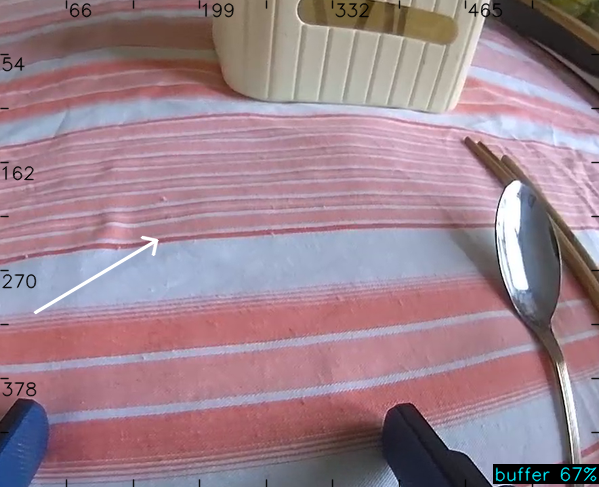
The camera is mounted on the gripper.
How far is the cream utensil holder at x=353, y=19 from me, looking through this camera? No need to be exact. 8 in
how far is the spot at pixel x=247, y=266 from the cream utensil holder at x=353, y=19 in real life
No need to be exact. 6 in
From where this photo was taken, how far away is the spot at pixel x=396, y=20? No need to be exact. 8 in
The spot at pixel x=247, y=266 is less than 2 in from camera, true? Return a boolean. False
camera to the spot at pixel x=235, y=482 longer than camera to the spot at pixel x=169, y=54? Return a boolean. False
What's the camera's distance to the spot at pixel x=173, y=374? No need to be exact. 4 in
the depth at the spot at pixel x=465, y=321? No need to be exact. 6 in
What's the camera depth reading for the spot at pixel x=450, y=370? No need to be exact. 5 in
